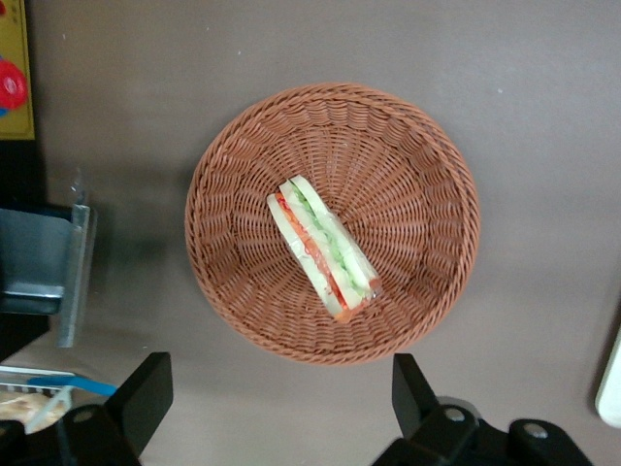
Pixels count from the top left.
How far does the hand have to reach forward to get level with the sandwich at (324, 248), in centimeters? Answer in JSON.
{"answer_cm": 18.1}

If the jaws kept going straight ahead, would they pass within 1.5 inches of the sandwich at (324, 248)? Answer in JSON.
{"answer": true}

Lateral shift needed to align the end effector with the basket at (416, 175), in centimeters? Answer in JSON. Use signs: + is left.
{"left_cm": -12.3}

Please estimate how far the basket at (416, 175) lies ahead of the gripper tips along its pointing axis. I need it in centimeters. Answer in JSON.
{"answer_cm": 24.8}

